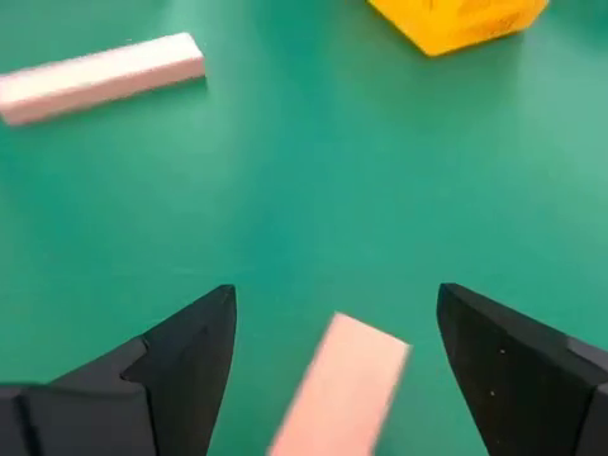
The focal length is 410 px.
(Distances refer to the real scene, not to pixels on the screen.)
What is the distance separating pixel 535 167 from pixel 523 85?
71 mm

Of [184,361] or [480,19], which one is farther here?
[480,19]

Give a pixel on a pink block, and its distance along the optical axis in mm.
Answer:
(340, 388), 162 mm

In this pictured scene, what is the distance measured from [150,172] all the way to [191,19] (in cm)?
15.3

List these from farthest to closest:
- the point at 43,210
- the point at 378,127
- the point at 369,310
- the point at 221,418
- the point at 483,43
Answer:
the point at 483,43, the point at 378,127, the point at 43,210, the point at 369,310, the point at 221,418

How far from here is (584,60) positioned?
28.1 centimetres

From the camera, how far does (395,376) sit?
6.47 inches

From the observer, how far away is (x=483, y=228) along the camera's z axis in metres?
0.205

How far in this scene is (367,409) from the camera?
15.7cm

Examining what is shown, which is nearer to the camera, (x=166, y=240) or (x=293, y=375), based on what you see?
(x=293, y=375)

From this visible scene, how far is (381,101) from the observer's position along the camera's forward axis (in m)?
0.257

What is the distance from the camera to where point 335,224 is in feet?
0.678

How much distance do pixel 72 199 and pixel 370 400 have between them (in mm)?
177

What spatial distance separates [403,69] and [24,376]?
10.61 inches

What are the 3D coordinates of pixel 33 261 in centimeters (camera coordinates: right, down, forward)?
(-13.0, 1.6, 19.2)

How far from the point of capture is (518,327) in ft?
0.257

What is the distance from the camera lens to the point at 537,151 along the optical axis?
9.24 inches

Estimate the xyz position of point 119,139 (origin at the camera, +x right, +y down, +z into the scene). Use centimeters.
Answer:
(-10.8, -5.2, 23.8)
